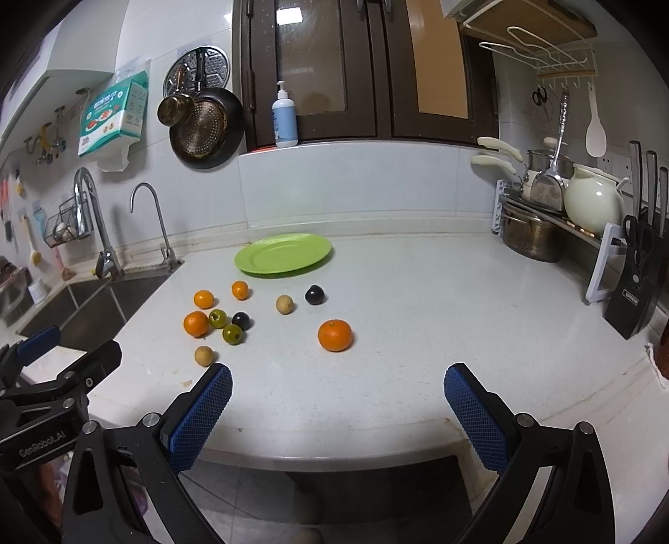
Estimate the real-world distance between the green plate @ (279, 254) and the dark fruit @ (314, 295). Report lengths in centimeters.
~23.3 centimeters

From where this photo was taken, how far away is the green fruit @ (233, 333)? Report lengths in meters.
~0.319 meters

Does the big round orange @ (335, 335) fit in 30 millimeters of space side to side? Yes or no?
No

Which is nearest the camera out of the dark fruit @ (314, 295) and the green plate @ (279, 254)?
The dark fruit

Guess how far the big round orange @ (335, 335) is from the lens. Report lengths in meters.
~0.299 meters

